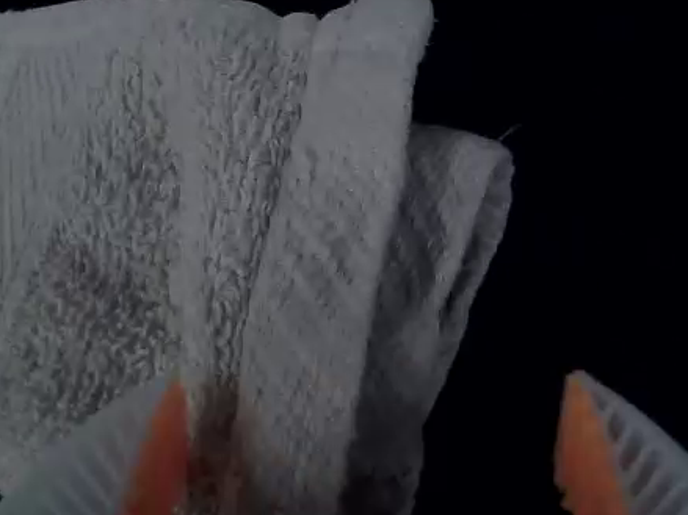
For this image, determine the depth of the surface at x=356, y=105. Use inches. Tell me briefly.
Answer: 4.9 in from the camera.
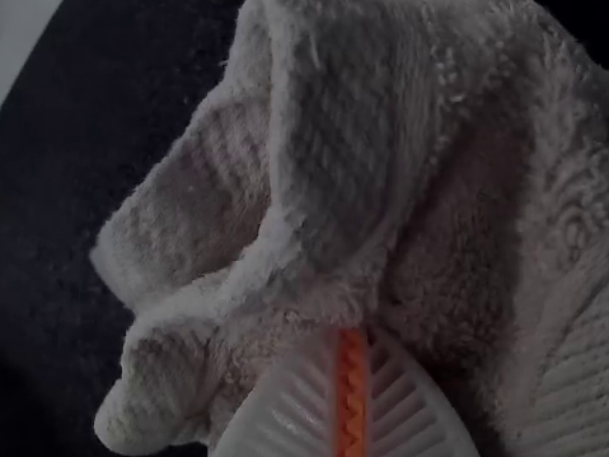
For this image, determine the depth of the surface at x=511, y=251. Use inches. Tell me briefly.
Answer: 4.2 in from the camera.
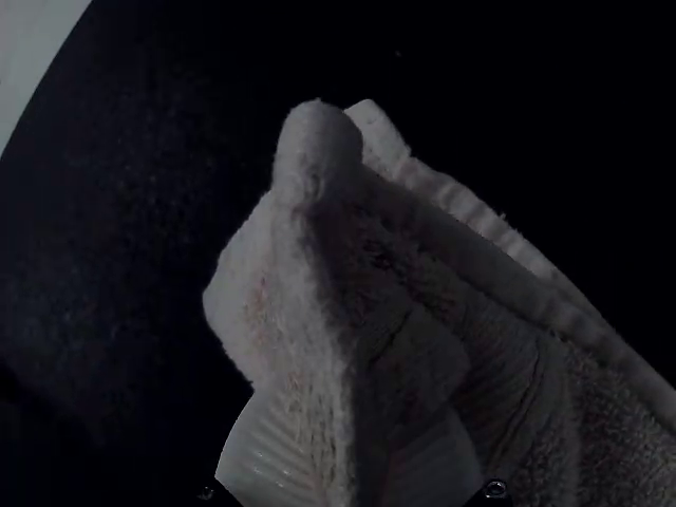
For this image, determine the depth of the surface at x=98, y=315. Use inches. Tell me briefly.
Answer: 10.5 in from the camera.
